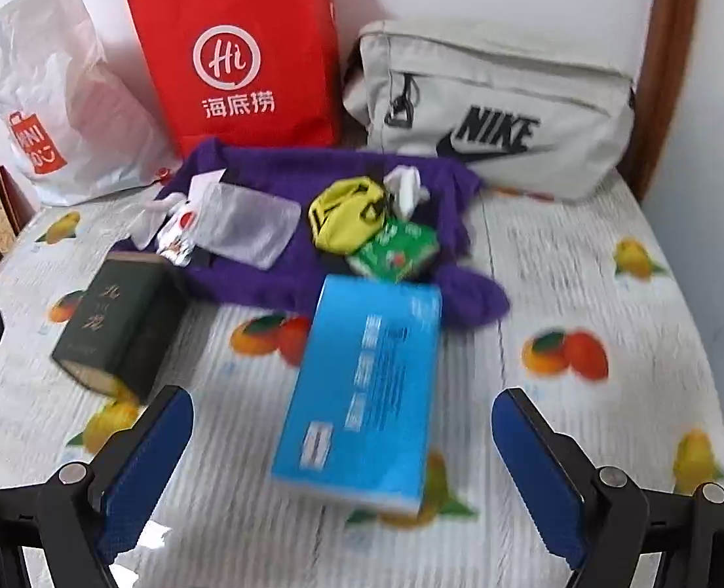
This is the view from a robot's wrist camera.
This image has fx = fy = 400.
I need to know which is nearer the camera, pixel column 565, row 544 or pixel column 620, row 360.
pixel column 565, row 544
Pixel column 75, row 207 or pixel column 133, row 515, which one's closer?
pixel column 133, row 515
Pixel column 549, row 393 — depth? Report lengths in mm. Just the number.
291
